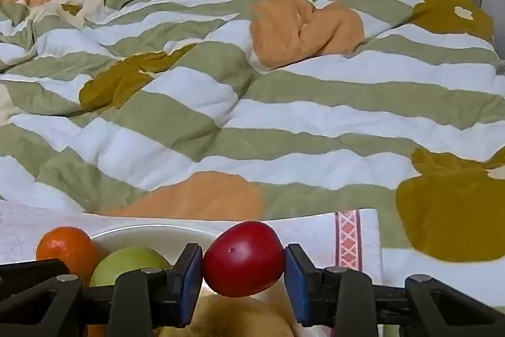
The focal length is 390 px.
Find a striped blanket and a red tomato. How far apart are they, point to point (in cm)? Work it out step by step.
Striped blanket: pixel (158, 80), depth: about 59.1 cm
Red tomato: pixel (245, 260), depth: about 13.3 cm
Difference across the image: about 20.7 cm
Depth difference = 59.1 - 13.3 = 45.8 cm
Distance = sqrt(difference across the image^2 + depth difference^2) = sqrt(20.7^2 + 45.8^2) = 50.3 cm
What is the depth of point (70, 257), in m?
0.196
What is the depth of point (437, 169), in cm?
44.2
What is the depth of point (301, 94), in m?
0.622
